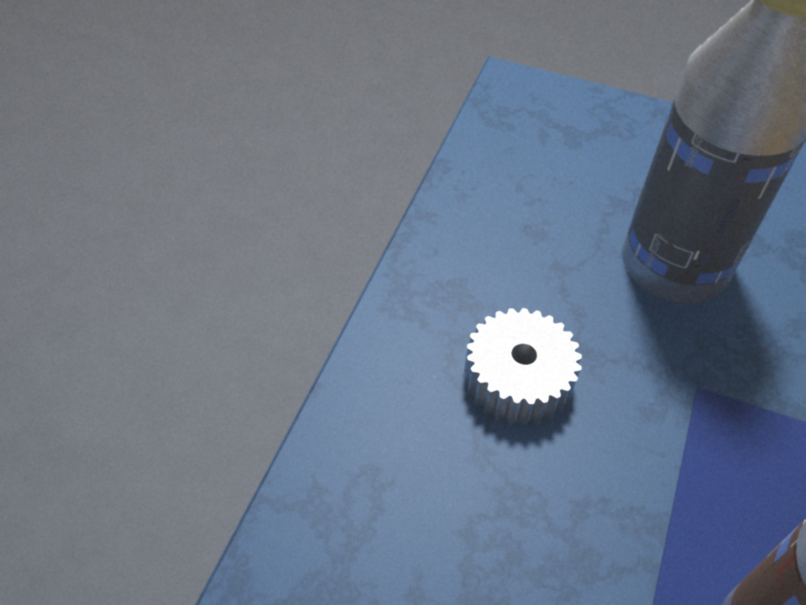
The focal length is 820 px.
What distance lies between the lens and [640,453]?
38.2cm

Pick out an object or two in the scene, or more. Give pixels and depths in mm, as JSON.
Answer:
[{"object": "gear", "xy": [514, 381], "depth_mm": 379}]

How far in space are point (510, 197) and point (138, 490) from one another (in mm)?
1027

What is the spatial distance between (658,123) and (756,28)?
0.196m

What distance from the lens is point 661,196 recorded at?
1.308ft

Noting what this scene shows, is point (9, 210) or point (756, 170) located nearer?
point (756, 170)

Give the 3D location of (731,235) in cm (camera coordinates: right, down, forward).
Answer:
(15.8, -3.2, 39.5)

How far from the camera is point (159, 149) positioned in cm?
179.3

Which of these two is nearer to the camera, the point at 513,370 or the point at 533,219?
the point at 513,370

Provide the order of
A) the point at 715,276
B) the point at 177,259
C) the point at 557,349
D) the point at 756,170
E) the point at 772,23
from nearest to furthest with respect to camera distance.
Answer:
the point at 772,23
the point at 756,170
the point at 557,349
the point at 715,276
the point at 177,259

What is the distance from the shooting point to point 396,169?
5.816 feet

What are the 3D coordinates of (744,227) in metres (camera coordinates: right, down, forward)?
(0.163, -0.036, 0.392)

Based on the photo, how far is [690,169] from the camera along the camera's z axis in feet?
1.227

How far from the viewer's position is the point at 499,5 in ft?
7.077

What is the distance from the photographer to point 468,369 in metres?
0.393

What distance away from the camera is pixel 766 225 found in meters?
0.472

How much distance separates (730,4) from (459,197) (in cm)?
203.3

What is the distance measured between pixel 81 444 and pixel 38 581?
0.747ft
